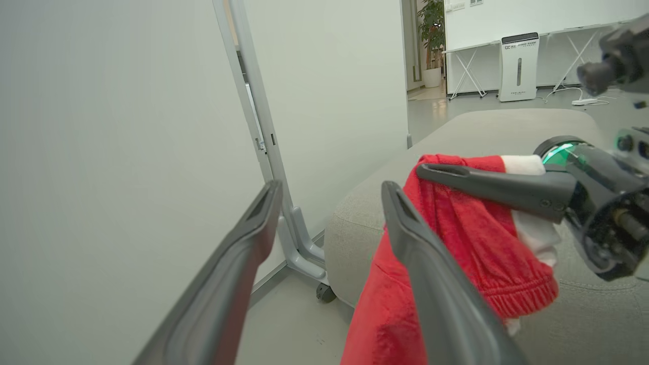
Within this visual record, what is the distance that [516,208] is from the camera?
0.464 ft

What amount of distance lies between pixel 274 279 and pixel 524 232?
2.689 ft

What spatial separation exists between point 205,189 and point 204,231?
104 millimetres

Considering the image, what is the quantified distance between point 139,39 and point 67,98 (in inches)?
6.58

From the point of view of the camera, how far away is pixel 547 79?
2.457 m

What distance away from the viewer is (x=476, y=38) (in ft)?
9.533

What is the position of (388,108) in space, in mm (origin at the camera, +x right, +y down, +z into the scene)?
(306, -323, 1194)

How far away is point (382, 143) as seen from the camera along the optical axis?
3.866ft

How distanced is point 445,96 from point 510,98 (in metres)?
1.411

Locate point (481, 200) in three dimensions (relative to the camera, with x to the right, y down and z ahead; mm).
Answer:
(95, 15, 150)

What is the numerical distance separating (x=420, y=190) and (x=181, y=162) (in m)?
0.546

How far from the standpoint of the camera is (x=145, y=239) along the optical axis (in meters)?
0.513

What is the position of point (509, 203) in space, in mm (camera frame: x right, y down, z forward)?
(106, 16, 141)

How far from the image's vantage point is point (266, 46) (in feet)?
2.216

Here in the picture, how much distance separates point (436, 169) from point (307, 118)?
0.698 meters

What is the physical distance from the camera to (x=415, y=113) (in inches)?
122.26

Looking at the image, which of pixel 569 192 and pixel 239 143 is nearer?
pixel 569 192

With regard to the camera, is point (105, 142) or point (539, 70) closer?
point (105, 142)

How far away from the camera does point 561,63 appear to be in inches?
90.92

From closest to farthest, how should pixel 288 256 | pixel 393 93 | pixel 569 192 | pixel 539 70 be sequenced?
pixel 569 192
pixel 288 256
pixel 393 93
pixel 539 70

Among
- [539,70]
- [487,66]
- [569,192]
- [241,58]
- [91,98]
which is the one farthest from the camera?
[487,66]

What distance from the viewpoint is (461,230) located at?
0.150 m

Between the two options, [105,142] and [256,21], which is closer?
[105,142]
